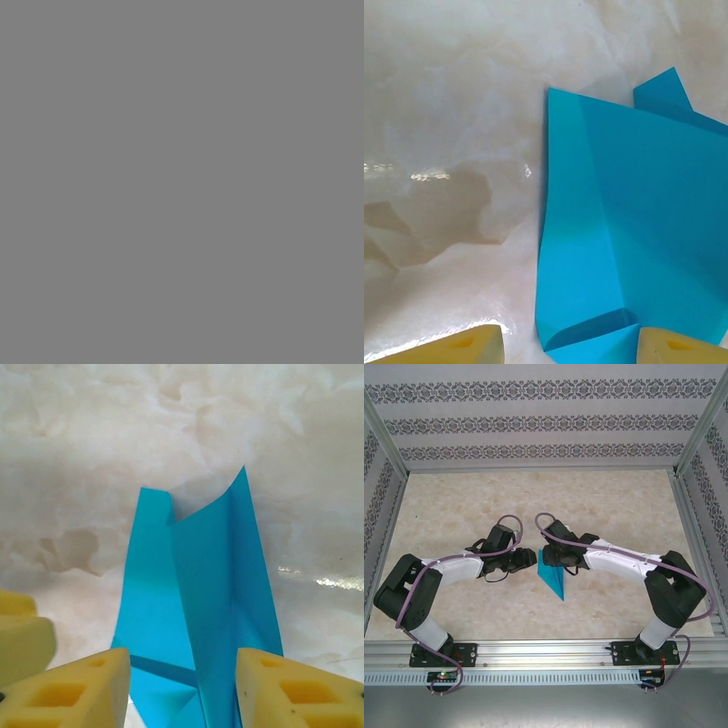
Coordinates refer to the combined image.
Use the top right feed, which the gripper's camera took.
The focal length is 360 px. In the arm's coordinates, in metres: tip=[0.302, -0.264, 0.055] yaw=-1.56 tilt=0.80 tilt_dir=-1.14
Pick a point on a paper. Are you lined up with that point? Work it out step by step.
Paper: pixel (665, 228)
Going straight down, the gripper lands at: (488, 297)
Offset right in the image ~ 0.056 m
Offset up in the image ~ 0.021 m
Image right, in the arm's axes = (cos(yaw), sin(yaw)) = (cos(-1.56), sin(-1.56)) = (0.011, -1.000)
Image up, in the arm's axes = (-sin(yaw), cos(yaw)) = (1.000, 0.011)
Move = offset right * image right + offset up * image up = 0.056 * (0.011, -1.000) + 0.021 * (1.000, 0.011) = (0.022, -0.056) m
Target = tip + move = (0.302, -0.264) + (0.022, -0.056) = (0.324, -0.320) m
Distance to move = sqrt(0.022**2 + (-0.056)**2) = 0.060 m
Lined up (within 0.02 m)? 0.060 >= 0.02, so no
